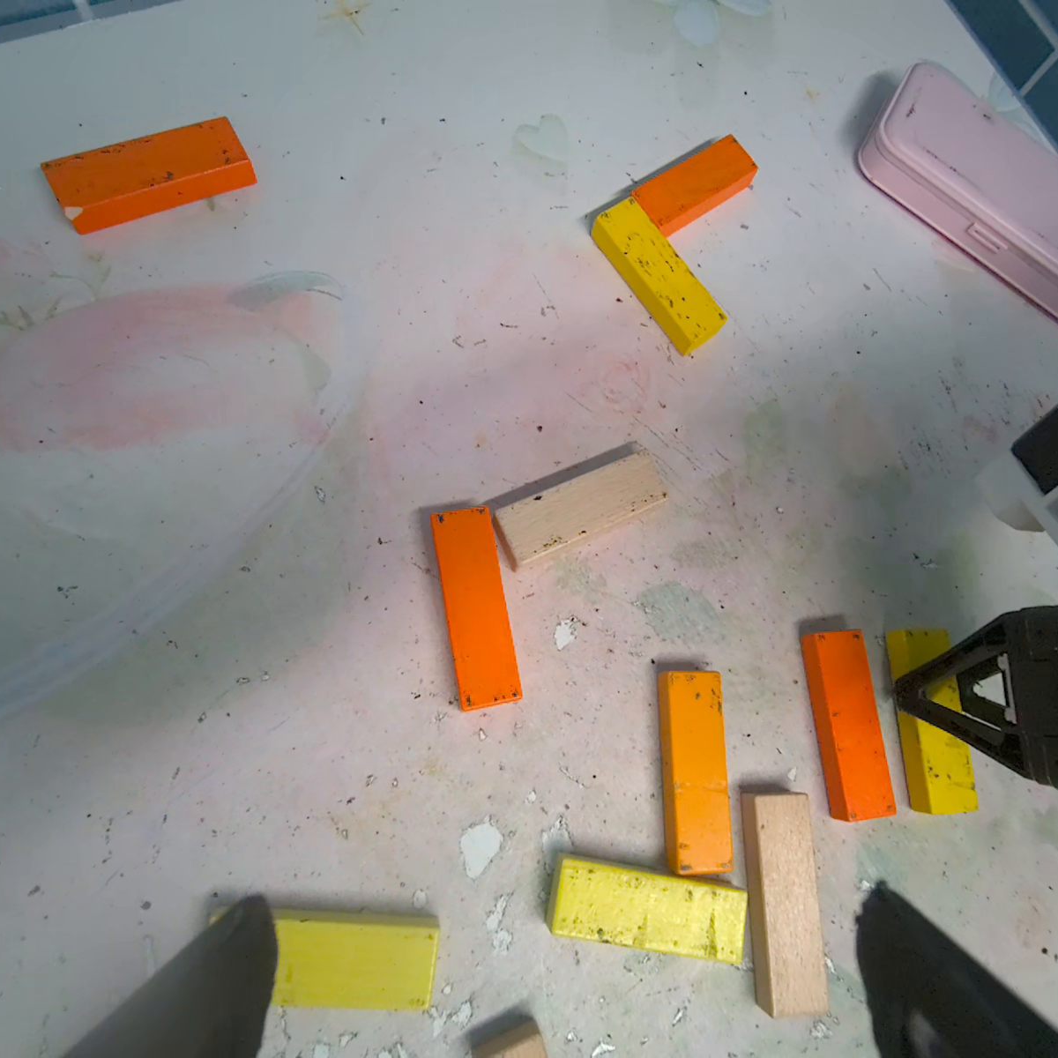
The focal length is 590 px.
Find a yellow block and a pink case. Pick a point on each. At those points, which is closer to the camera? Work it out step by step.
Yellow block: pixel (628, 236), depth ≈ 33.6 cm
Pink case: pixel (951, 160), depth ≈ 38.2 cm
Comparison: 33.6 < 38.2
Closer: yellow block
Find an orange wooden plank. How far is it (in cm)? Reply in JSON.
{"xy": [681, 192], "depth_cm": 35.1}
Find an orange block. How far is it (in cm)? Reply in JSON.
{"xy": [122, 182], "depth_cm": 28.6}
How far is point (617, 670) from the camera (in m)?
0.297
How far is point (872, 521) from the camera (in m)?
0.346
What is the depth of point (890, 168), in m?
0.384
